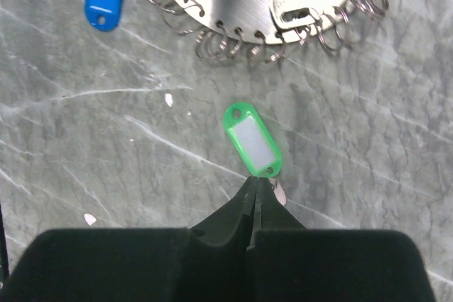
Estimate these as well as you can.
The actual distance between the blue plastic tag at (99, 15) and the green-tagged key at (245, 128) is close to 113 mm.
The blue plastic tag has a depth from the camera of 164 mm.
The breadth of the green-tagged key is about 22 mm.
